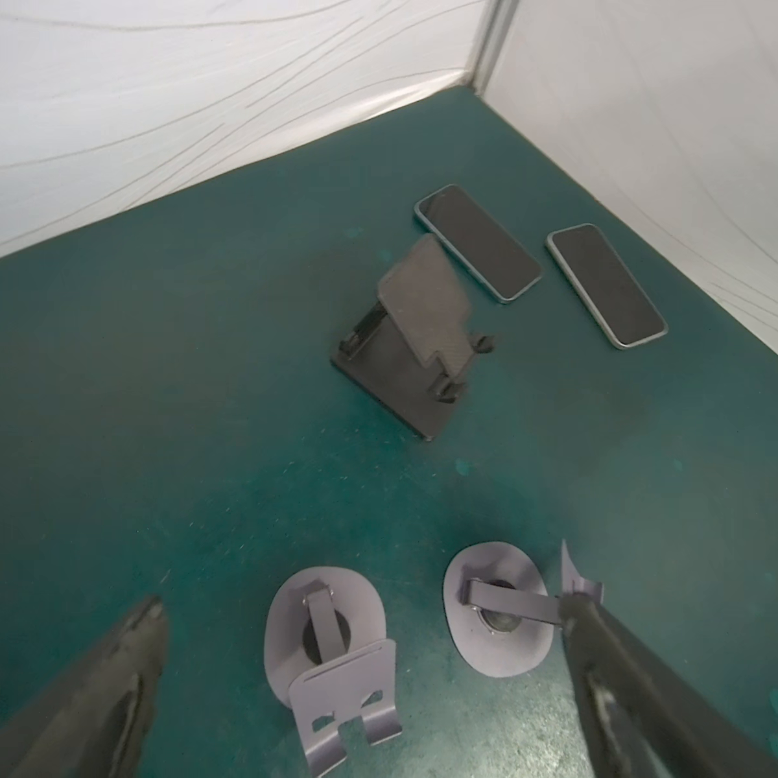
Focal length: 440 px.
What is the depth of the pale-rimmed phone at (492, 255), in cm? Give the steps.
Real size ≈ 15.0 cm
Edge pixels: (431, 193), (527, 291)
Apparent size = √((527 − 431)² + (291 − 193)²) = 137 px
Distance = focal length × real size ÷ apparent size = 440 × 15.0 ÷ 137 = 48.2 cm
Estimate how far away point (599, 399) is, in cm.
42.2
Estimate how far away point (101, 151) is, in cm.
39.4
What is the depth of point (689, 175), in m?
0.52
